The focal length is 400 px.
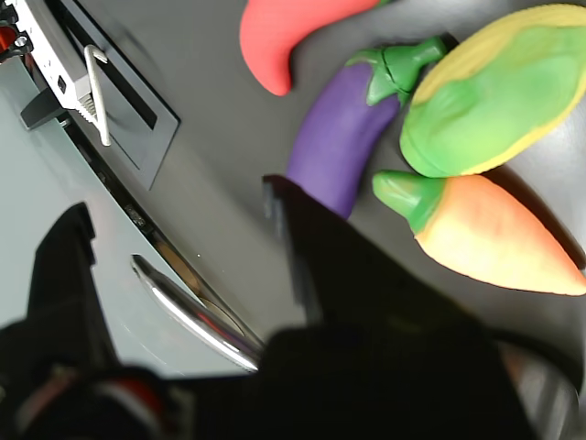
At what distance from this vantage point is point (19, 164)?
0.456 metres

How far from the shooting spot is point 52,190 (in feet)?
1.563

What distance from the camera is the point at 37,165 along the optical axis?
471 mm

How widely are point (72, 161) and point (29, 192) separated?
0.080m

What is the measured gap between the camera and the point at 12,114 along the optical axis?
0.458m

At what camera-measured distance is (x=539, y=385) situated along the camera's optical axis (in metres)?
0.217

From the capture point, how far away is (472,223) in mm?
174

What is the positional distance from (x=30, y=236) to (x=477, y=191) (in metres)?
0.523

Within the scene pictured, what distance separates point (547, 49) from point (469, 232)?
9.9cm

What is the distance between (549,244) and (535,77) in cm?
10.1

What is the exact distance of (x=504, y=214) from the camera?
6.72 inches

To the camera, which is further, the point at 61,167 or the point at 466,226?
the point at 61,167

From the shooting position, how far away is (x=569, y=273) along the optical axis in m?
0.166

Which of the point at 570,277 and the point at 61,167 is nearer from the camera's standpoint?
the point at 570,277

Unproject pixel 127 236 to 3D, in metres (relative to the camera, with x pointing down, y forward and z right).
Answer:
(0.019, 0.515, -0.216)

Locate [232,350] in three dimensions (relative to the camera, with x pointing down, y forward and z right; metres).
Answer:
(0.092, 0.271, -0.037)
